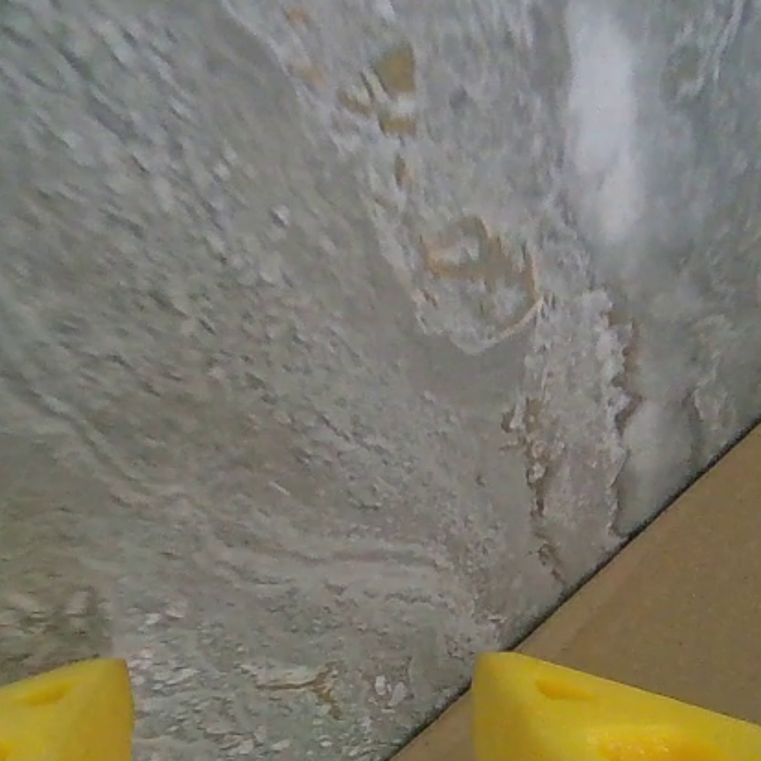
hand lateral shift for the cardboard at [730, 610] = right: 77 mm
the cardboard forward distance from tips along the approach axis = 32 mm
